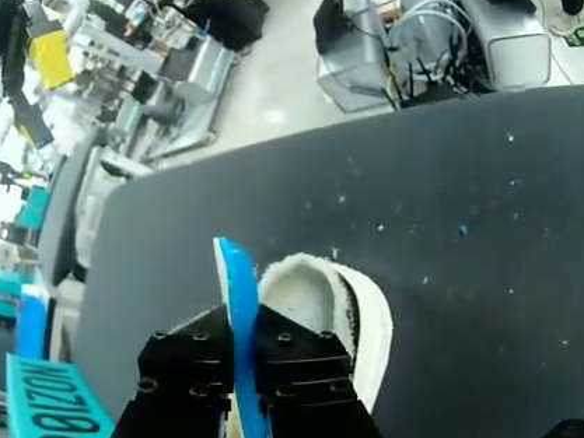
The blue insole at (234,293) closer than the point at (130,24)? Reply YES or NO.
YES

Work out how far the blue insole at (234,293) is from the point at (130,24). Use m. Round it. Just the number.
2.46

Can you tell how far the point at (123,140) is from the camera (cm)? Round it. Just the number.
266

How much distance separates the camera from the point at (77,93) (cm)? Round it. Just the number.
268

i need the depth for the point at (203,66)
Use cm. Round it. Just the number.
165

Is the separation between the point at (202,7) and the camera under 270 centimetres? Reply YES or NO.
YES

